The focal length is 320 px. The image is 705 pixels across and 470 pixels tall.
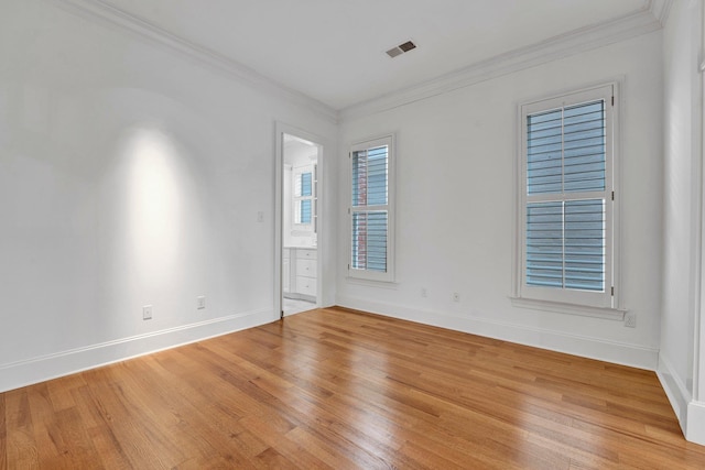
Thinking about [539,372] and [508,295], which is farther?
[508,295]

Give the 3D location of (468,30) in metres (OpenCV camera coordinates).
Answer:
(1.01, -1.78, 2.78)

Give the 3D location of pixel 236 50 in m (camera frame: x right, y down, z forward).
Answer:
(-1.13, -1.80, 3.12)

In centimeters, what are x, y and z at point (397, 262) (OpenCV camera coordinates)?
(56, 35, 402)

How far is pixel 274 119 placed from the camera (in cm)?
382

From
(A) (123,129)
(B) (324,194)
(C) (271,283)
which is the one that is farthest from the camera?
(B) (324,194)

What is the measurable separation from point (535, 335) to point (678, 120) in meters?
1.97

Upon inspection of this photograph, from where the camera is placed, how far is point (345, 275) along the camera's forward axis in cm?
459

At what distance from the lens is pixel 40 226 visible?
227 centimetres

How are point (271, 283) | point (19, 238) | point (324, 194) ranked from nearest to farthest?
point (19, 238), point (271, 283), point (324, 194)

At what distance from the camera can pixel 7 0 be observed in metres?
2.14

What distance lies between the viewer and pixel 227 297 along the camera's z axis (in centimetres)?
340

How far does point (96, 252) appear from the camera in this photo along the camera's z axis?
2.52 m

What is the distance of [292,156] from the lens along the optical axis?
633 cm

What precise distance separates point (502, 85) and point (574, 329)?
7.97 feet

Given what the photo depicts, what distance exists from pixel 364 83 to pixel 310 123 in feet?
3.00

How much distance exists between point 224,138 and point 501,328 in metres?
3.45

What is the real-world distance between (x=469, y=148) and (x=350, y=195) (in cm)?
171

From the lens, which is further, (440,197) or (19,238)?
(440,197)

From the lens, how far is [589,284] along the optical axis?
8.98 ft

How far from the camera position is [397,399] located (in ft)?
6.72

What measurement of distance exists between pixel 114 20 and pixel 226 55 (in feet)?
3.03

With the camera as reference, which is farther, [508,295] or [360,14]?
[508,295]
